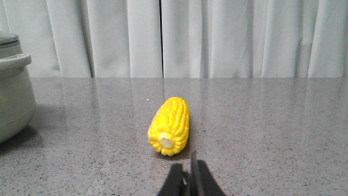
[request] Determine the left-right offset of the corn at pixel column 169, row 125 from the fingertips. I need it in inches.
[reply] Left: 0.9 in.
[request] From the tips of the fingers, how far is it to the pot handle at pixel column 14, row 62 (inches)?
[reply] 12.5 in.
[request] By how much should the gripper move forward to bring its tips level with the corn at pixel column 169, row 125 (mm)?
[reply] 221 mm.
